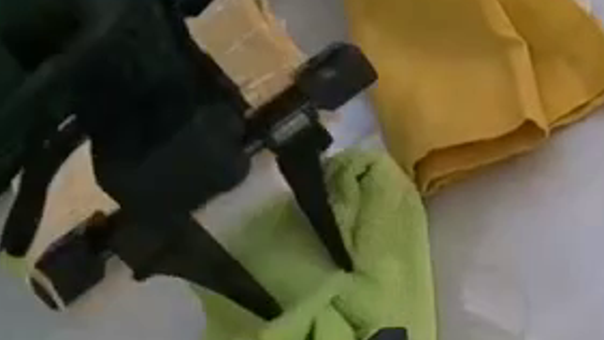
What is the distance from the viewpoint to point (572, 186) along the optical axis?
1.120ft

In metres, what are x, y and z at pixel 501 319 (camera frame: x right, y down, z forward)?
(0.097, 0.073, 0.326)

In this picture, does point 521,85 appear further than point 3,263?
No

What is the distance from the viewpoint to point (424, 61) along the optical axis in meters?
0.410

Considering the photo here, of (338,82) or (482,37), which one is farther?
(482,37)

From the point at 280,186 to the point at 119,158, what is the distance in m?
0.172

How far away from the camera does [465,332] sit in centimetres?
33.3

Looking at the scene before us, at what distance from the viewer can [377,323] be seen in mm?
333

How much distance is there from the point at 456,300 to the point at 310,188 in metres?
0.092

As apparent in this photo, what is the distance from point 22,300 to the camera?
1.748 ft

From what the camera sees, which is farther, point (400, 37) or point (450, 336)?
point (400, 37)

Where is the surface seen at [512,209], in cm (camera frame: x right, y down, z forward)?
(11.0, 2.0, 35.4)

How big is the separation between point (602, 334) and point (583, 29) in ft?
0.544

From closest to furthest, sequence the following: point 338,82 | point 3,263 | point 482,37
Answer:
point 338,82 < point 482,37 < point 3,263

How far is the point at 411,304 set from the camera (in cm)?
33.9

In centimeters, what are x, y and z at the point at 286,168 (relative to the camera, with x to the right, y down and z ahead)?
(-0.5, 0.0, 33.5)

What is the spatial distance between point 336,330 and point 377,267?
38 millimetres

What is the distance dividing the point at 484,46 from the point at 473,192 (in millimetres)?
83

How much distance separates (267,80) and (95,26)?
0.591 ft

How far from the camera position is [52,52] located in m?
0.276

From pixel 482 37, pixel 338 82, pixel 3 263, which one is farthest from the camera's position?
pixel 3 263

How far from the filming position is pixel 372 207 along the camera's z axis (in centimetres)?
35.7

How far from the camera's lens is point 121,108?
30.2 cm
